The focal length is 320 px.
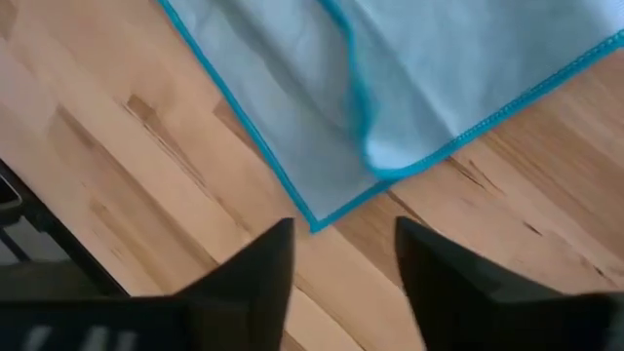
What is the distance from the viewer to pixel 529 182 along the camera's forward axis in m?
0.170

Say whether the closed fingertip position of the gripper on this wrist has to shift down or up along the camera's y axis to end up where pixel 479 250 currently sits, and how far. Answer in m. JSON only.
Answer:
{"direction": "down", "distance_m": 0.025}

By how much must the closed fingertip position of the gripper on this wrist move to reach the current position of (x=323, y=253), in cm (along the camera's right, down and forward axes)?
(-0.6, 3.4, 10.4)

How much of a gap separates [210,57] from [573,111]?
0.710ft

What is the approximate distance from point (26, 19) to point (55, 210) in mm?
162

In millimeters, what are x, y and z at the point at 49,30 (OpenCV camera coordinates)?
(-217, -118, 253)

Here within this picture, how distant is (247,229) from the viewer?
0.228 m

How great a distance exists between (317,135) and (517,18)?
123mm

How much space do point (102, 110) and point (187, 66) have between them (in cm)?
8.9

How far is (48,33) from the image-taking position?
25.4 centimetres

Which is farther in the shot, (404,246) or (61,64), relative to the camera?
(61,64)

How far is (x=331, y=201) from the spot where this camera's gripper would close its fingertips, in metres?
0.096

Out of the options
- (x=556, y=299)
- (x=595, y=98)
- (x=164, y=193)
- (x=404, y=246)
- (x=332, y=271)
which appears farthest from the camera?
(x=164, y=193)

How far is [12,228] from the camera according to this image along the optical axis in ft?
0.962

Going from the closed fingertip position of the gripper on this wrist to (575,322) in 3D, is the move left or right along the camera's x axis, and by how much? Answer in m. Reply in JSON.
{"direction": "right", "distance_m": 0.022}

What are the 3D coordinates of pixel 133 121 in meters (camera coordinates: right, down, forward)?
(-0.142, -0.043, 0.243)

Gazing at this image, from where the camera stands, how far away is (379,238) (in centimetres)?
20.0

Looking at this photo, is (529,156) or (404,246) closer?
(404,246)

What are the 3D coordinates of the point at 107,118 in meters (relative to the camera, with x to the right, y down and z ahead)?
(-0.167, -0.046, 0.250)

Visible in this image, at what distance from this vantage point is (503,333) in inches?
2.09

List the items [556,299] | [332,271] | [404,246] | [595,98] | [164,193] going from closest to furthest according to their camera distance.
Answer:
[556,299] → [404,246] → [595,98] → [332,271] → [164,193]

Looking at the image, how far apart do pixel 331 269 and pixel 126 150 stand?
0.185m

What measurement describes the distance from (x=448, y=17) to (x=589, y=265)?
0.153 metres

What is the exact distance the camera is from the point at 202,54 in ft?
0.707

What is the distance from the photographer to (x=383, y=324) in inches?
8.22

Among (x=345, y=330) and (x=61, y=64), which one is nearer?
(x=345, y=330)

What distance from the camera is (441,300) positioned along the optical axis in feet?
0.240
